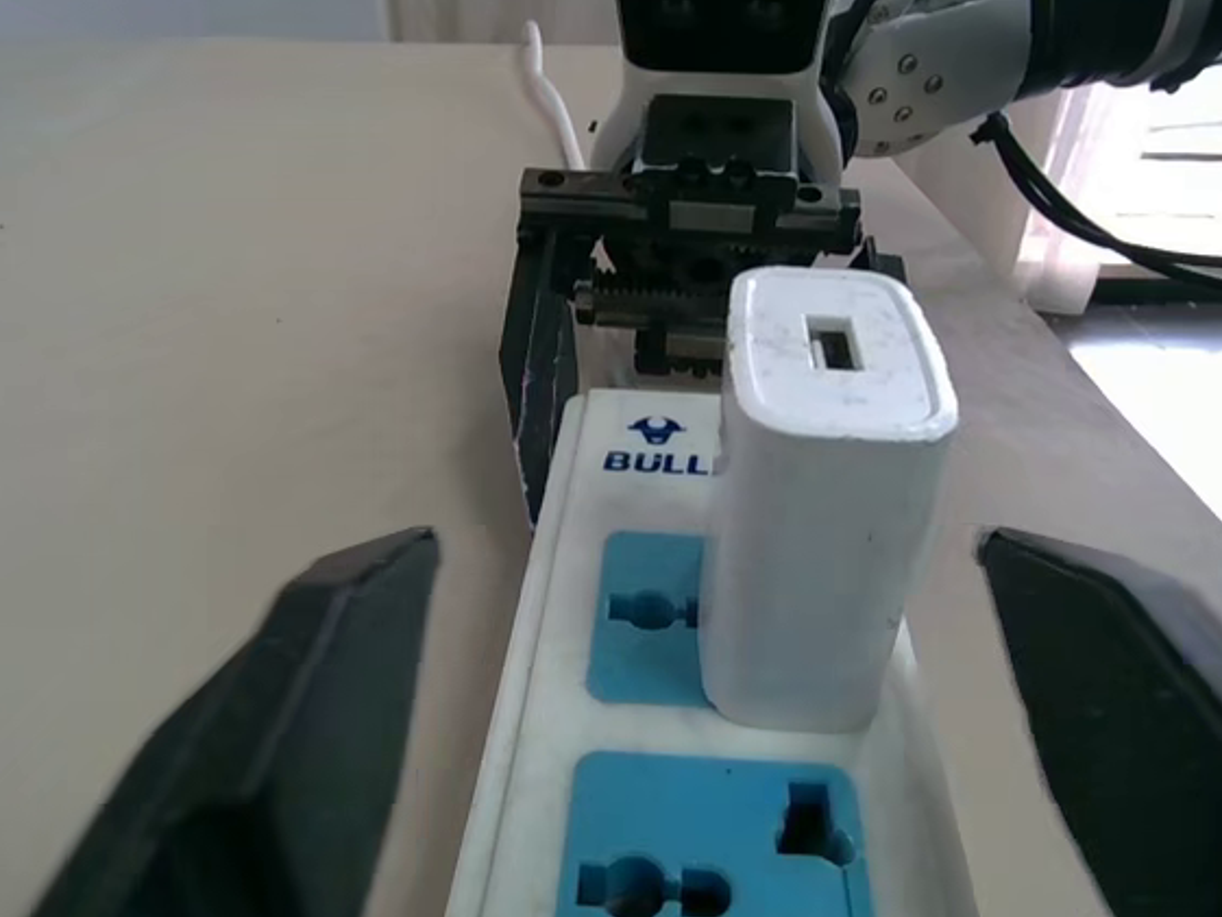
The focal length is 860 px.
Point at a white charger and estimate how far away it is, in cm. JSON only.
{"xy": [839, 412], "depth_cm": 9.9}
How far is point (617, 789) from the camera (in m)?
0.112
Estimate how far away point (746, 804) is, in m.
0.111
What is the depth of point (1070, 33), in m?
0.263
